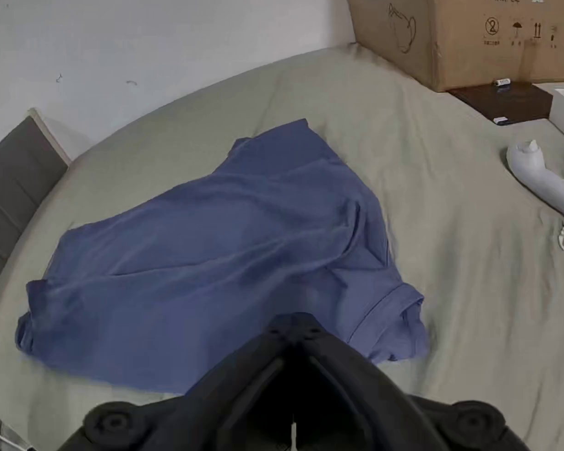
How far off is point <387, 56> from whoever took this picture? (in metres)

0.587 m.

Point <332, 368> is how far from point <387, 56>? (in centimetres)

78.3 cm.

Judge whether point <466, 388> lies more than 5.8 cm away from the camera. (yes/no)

Yes.

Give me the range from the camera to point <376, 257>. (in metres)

0.236 m.

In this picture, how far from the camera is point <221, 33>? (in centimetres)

77.6 cm.

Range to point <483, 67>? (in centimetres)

36.6 cm.

